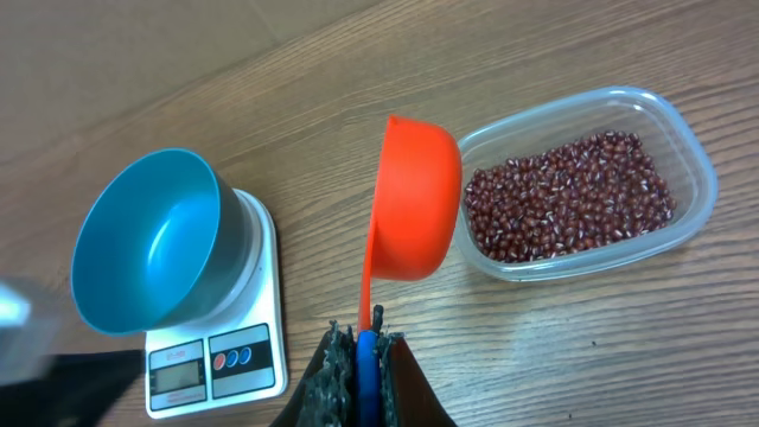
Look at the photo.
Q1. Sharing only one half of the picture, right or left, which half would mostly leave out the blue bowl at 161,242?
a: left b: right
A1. b

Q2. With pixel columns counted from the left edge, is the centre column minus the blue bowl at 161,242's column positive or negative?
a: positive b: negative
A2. a

